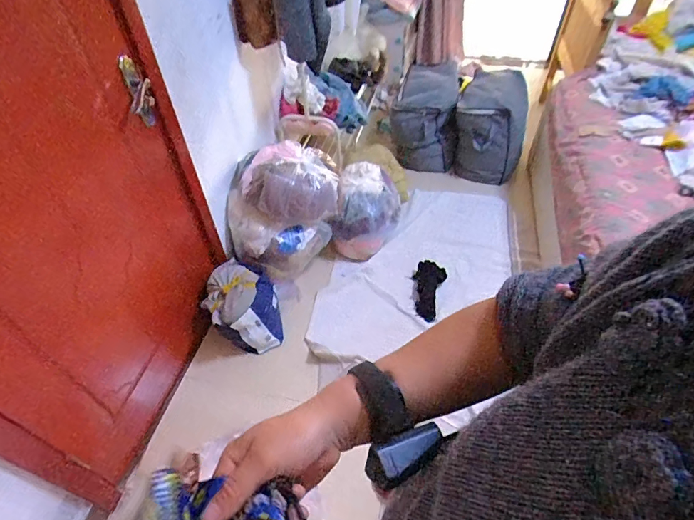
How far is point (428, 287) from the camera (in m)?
1.685
